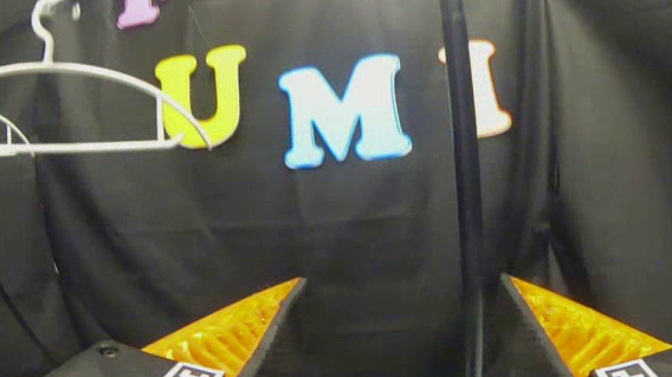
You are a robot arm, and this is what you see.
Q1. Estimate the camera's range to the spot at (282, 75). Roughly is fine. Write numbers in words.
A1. nine hundred ninety-four millimetres

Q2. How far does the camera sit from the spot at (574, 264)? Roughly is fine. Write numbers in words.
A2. eight hundred two millimetres

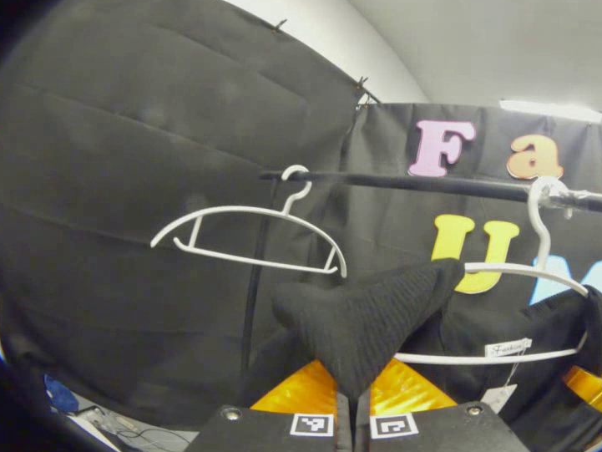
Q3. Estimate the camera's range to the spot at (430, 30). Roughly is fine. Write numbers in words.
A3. one thousand six hundred eighty-eight millimetres

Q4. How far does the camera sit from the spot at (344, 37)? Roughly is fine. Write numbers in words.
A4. one thousand six hundred sixty-four millimetres

